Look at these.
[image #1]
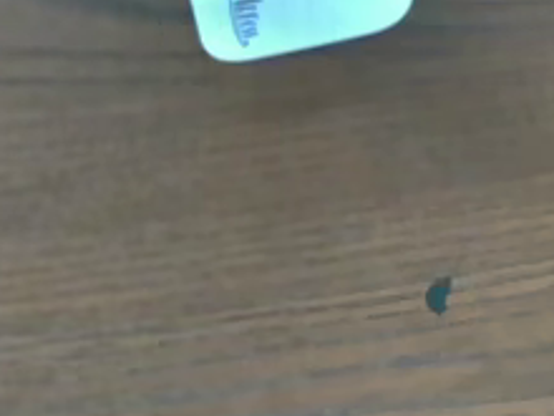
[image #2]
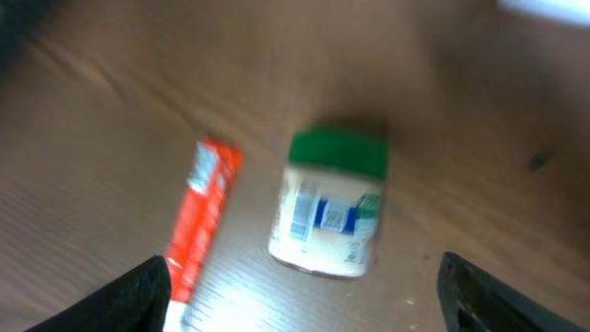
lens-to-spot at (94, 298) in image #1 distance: 33.8 cm
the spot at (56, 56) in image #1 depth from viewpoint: 36.4 cm
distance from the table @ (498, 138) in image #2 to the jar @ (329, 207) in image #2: 15.7 cm
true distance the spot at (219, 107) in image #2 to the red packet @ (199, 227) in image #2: 9.8 cm
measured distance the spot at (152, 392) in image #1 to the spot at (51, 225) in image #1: 7.5 cm
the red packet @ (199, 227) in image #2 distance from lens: 24.6 cm
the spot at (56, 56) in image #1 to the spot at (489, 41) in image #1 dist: 18.1 cm
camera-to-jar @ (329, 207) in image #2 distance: 18.3 cm
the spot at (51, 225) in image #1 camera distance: 34.6 cm
